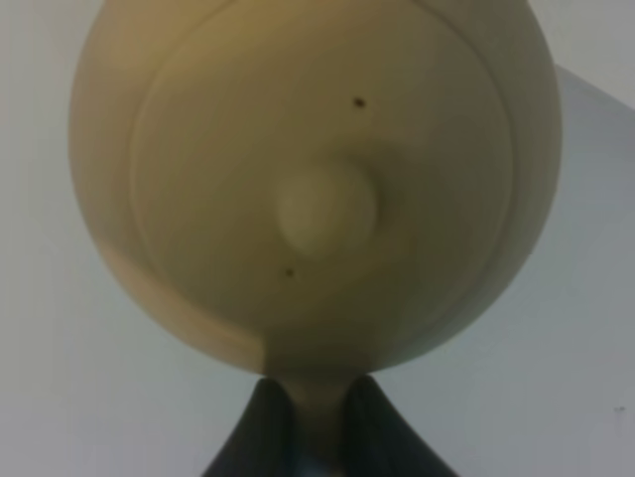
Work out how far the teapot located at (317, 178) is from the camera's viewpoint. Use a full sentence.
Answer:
In this image, the depth of the teapot located at (317, 178) is roughly 0.088 metres.
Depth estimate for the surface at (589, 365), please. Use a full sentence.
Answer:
In this image, the depth of the surface at (589, 365) is roughly 0.258 metres.
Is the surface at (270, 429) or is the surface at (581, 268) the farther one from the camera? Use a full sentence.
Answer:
Of the two, the surface at (270, 429) and the surface at (581, 268), the farther is the surface at (581, 268).
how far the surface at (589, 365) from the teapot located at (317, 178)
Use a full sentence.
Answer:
The real-world distance between the surface at (589, 365) and the teapot located at (317, 178) is approximately 0.213 metres.
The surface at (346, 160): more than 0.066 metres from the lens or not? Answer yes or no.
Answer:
Yes
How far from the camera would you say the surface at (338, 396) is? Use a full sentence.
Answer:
In camera coordinates, the surface at (338, 396) has a depth of 0.104 metres.
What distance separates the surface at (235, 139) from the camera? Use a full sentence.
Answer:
The camera sees the surface at (235, 139) at a depth of 0.088 metres.
